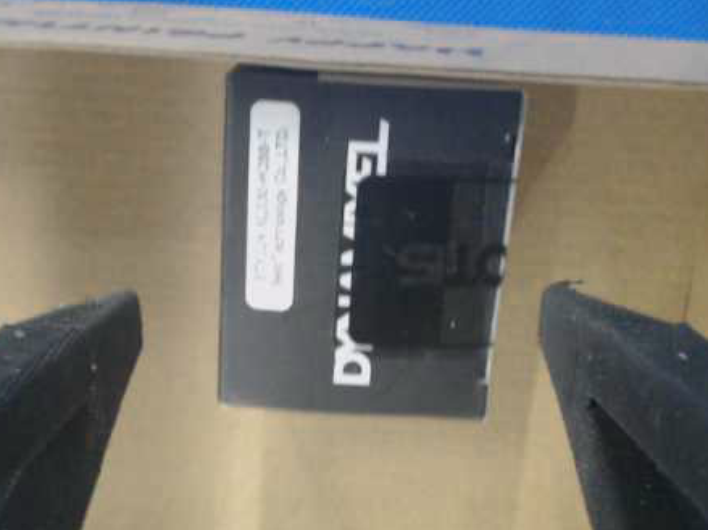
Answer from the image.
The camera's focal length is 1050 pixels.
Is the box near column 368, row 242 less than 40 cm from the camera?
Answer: Yes.
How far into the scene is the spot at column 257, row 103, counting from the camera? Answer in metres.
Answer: Approximately 0.16 m.
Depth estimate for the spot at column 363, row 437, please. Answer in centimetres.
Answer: Approximately 24 cm.
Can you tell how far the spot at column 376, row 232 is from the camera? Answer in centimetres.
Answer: Approximately 17 cm.
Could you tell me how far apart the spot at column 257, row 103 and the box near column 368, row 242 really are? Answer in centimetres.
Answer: Approximately 3 cm.
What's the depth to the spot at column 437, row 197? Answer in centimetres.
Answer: Approximately 16 cm.
